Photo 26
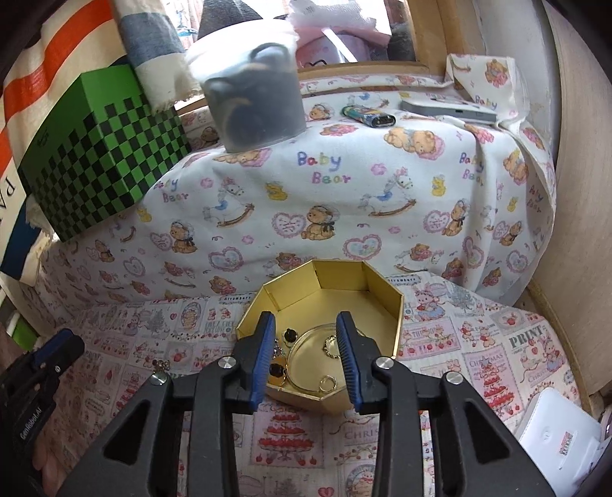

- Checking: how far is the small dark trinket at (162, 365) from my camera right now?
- about 7.6 inches
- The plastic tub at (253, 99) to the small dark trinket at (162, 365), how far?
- about 10.2 inches
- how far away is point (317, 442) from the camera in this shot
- about 5.0 inches
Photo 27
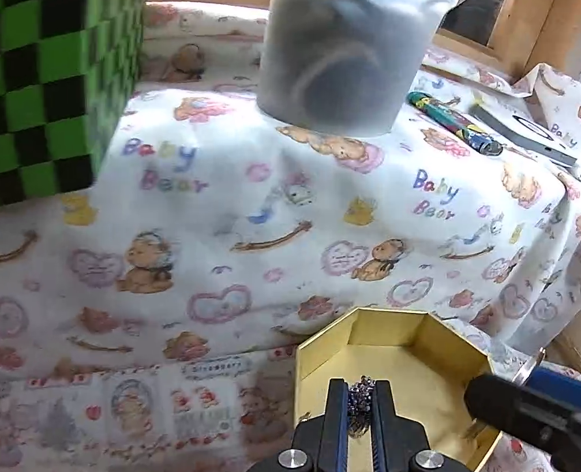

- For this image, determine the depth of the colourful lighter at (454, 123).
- about 8.2 inches
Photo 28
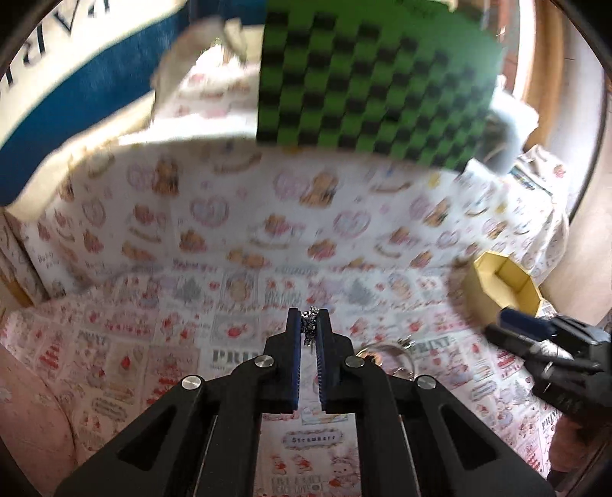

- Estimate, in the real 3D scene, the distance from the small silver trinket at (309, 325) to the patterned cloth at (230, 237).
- about 5.1 inches
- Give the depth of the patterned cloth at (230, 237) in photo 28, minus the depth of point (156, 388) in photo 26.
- 6.2 inches
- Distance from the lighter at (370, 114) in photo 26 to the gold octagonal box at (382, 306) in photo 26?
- about 6.4 inches
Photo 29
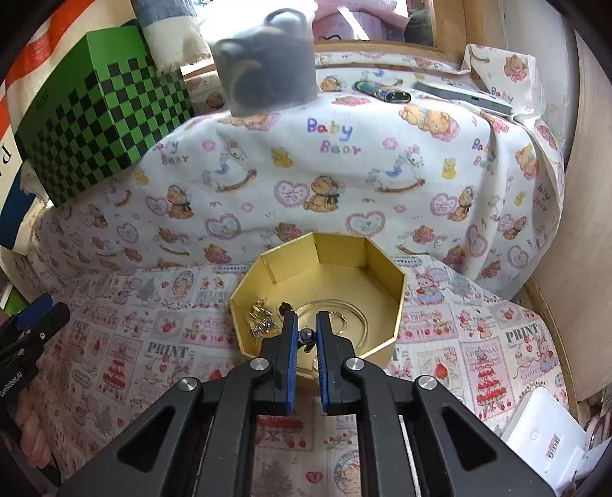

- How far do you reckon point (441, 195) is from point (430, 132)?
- about 2.3 inches
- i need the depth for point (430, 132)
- about 5.2 inches
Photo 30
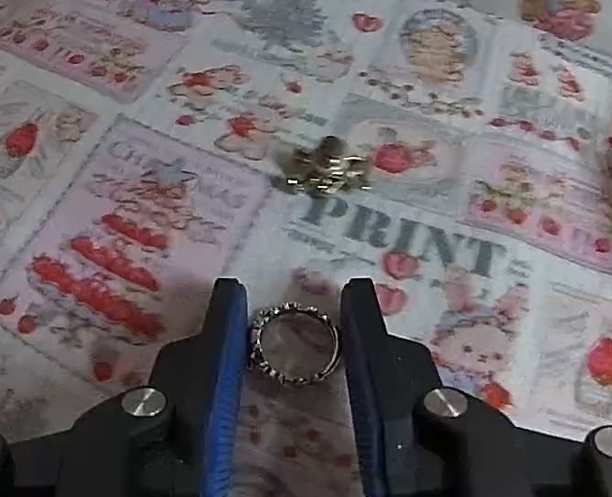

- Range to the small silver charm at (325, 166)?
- about 6.1 inches
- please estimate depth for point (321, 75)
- about 6.8 inches
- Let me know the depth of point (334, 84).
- about 6.7 inches
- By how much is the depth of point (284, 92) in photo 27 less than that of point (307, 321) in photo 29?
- 1.0 inches
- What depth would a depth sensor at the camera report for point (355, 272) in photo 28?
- about 10.1 inches
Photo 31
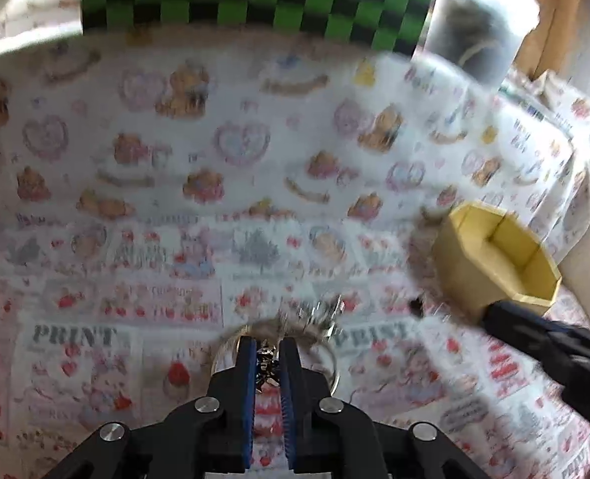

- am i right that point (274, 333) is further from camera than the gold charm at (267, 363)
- yes
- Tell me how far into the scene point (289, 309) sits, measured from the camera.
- about 7.1 inches
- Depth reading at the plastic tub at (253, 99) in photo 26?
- about 5.6 inches
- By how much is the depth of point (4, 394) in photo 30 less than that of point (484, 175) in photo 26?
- 1.1 inches
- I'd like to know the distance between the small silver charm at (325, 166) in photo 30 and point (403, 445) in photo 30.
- about 3.6 inches
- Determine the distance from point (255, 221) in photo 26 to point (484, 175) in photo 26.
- about 7.9 inches
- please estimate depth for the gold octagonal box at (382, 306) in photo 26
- about 7.7 inches
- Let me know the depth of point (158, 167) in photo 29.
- about 6.3 inches
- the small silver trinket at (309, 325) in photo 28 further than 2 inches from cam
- yes
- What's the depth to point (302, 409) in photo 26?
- about 5.8 inches
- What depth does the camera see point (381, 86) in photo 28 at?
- about 4.4 inches
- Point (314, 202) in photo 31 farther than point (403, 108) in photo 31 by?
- about 1.9 inches
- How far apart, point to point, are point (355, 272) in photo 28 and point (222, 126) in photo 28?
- about 7.8 inches
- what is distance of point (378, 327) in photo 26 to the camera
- about 7.1 inches
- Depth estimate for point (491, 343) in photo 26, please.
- about 6.2 inches
